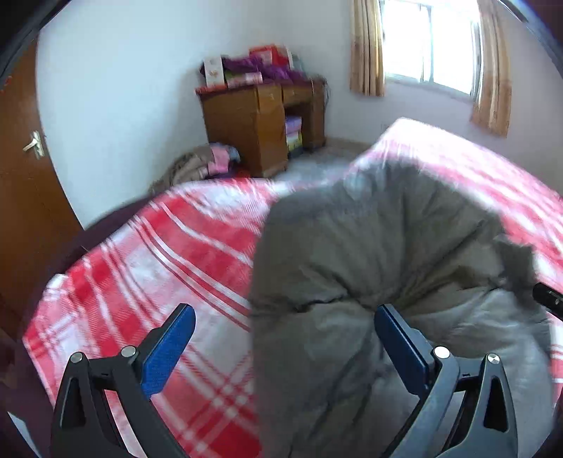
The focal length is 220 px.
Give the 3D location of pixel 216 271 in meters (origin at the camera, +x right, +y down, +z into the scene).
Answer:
(-0.072, 0.033, 0.226)

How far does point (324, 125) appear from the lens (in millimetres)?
2119

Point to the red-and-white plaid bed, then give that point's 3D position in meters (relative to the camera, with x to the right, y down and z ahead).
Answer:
(169, 253), at (-0.152, 0.016, 0.260)

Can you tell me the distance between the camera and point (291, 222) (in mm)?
128

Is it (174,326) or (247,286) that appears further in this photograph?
(247,286)

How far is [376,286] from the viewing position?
0.115 m

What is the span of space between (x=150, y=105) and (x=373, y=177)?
5.299 ft

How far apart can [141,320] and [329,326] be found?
0.667ft

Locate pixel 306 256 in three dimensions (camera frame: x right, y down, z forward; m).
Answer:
(0.013, 0.008, 0.117)

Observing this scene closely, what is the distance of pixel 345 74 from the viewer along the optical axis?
1.628m

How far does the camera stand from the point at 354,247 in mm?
118

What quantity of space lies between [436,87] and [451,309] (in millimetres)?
2249

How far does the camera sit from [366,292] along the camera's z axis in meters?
0.113

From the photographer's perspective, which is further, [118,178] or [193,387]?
[118,178]

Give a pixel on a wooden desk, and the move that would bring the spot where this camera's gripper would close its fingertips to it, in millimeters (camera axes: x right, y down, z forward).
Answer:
[260,123], offset (-156, -838, 1191)

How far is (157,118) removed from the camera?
1.164m

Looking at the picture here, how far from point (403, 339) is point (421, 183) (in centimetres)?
11.6

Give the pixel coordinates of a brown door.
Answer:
(24, 176)

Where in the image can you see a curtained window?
(429, 45)

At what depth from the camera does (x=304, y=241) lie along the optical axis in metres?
0.120

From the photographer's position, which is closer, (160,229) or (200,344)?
(200,344)
